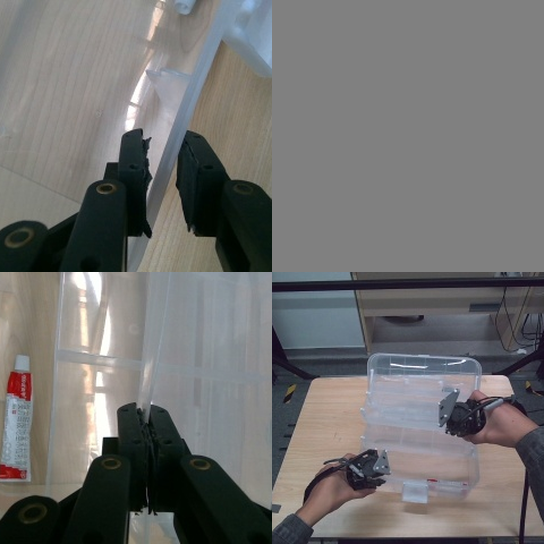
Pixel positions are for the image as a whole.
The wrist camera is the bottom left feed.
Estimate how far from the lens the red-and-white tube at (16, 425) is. Estimated at 25.8 centimetres.
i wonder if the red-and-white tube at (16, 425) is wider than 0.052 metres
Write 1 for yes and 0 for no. 0
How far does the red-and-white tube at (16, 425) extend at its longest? Around 13.6 centimetres, longest side.
